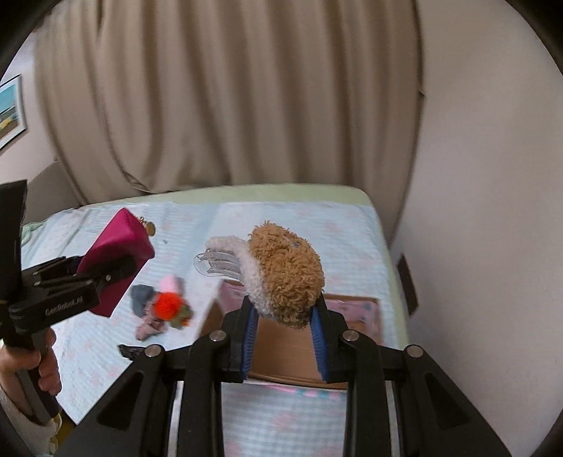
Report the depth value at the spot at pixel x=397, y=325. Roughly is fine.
40 centimetres.
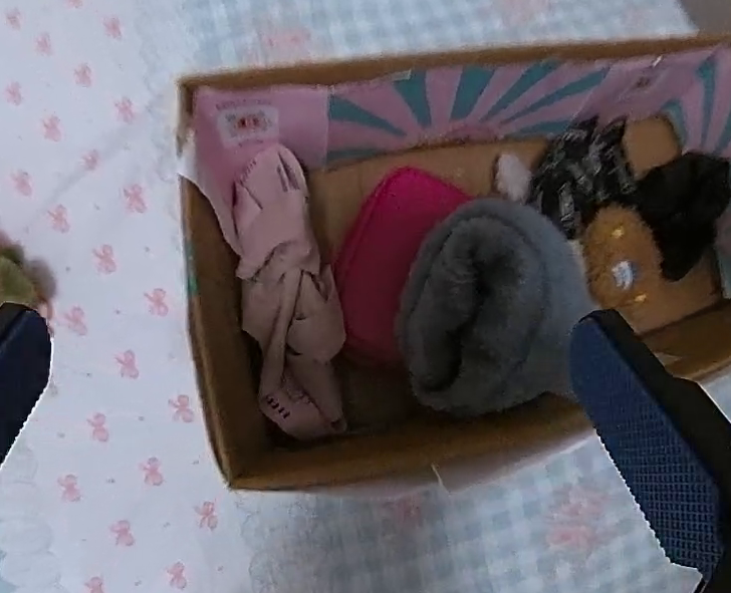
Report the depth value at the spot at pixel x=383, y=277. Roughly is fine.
29 centimetres.
